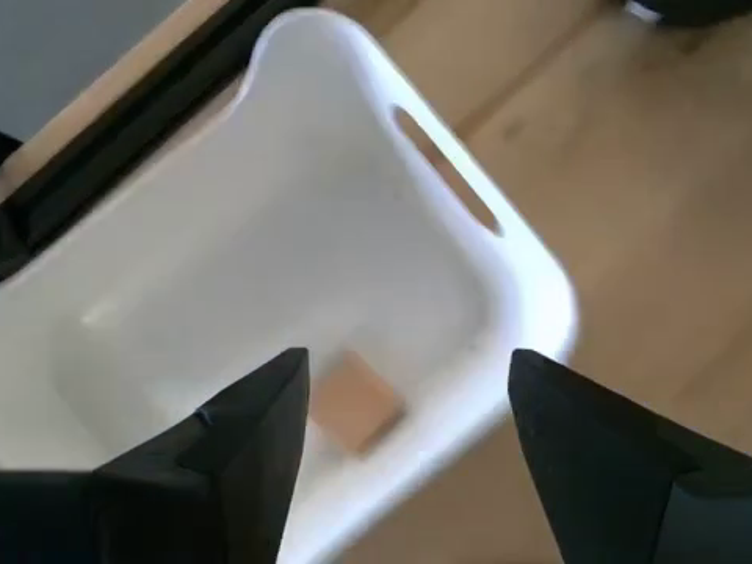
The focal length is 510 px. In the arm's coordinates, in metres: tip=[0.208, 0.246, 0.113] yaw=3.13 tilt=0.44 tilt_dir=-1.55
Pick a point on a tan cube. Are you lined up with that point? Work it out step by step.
Tan cube: pixel (356, 404)
Going straight down, the gripper lands at: (398, 352)
Error right in the image ~ -0.018 m
Error up in the image ~ -0.019 m
Image right, in the arm's axes = (cos(yaw), sin(yaw)) = (cos(3.13), sin(3.13)) = (-1.000, 0.012)
Image up, in the arm's axes = (-sin(yaw), cos(yaw)) = (-0.012, -1.000)
Move = error right * image right + error up * image up = -0.018 * (-1.000, 0.012) + (-0.019) * (-0.012, -1.000) = (0.018, 0.019) m
Target = tip + move = (0.208, 0.246) + (0.018, 0.019) = (0.226, 0.265) m
Distance to move = sqrt(0.018**2 + 0.019**2) = 0.026 m
Lined up (within 0.02 m)? 0.026 >= 0.02, so no
